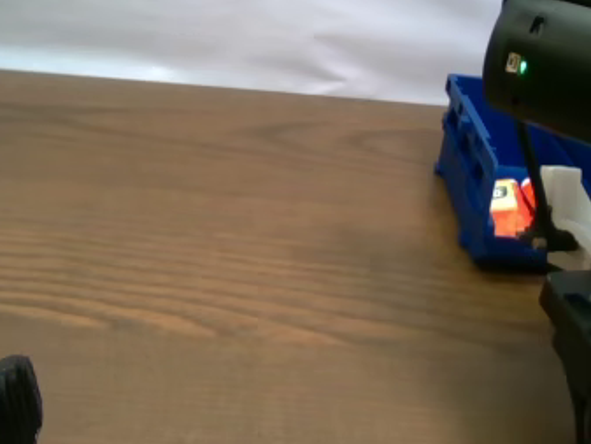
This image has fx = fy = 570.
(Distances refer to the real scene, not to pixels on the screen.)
**What's the length of the vector from pixel column 172, row 302 to pixel column 85, row 425? Answer in a sentence.**
Pixel column 85, row 425 lies at a distance from pixel column 172, row 302 of about 3.5 inches.

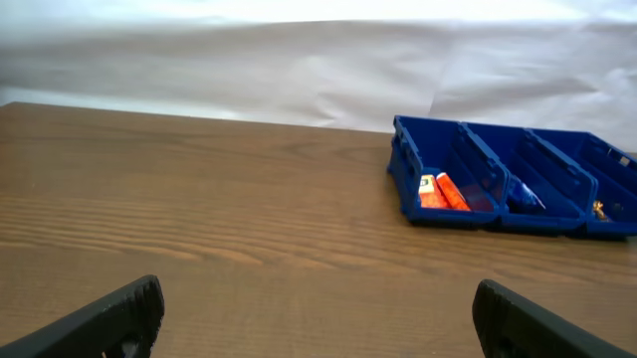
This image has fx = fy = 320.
**What's the length of the vector from pixel column 436, row 160 to pixel column 74, row 149? Answer in a sentence.**
Pixel column 74, row 149 lies at a distance from pixel column 436, row 160 of about 21.7 inches.

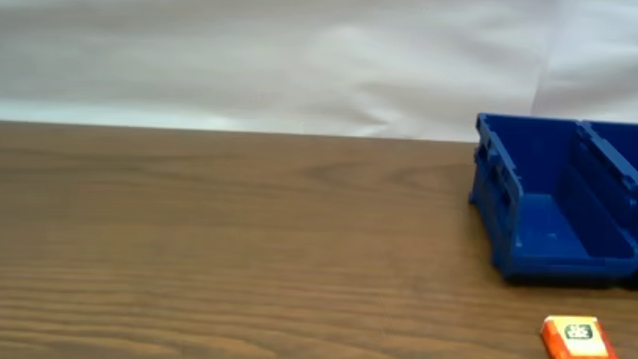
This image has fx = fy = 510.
**What's the length of the vector from pixel column 54, row 27 to pixel column 392, row 226? Answer in a sentence.**
Pixel column 392, row 226 lies at a distance from pixel column 54, row 27 of about 17.1 inches.

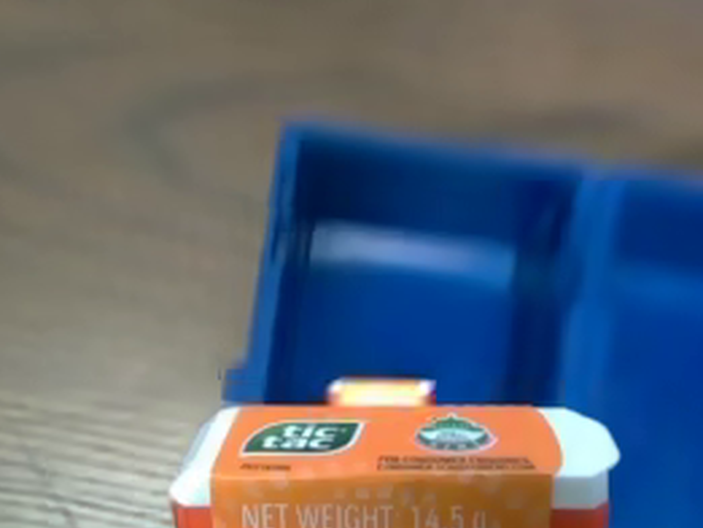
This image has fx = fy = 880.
**What's the length of the vector from pixel column 192, row 297 to pixel column 111, row 348? Answer in a sentence.**
Pixel column 111, row 348 lies at a distance from pixel column 192, row 297 of about 1.4 inches.

